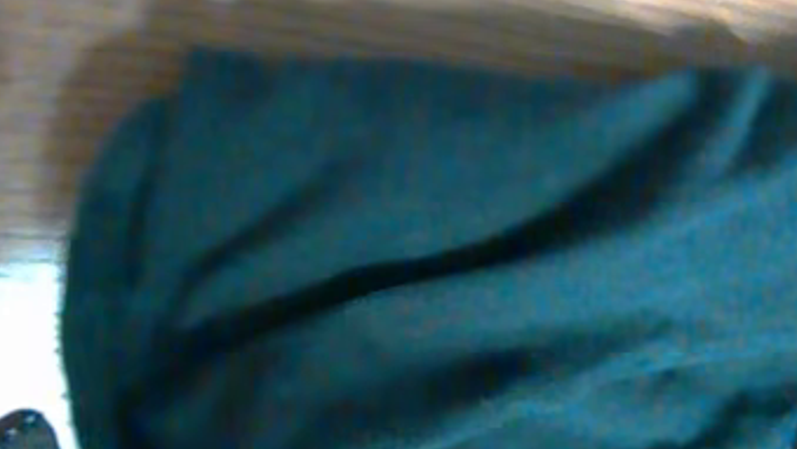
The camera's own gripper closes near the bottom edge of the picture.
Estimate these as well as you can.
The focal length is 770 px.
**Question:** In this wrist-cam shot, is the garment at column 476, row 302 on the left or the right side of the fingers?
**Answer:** right

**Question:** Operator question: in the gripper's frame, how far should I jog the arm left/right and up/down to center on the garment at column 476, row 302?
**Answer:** right 0.015 meters, down 0.025 meters

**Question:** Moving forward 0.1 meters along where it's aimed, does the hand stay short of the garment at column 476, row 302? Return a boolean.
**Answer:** false

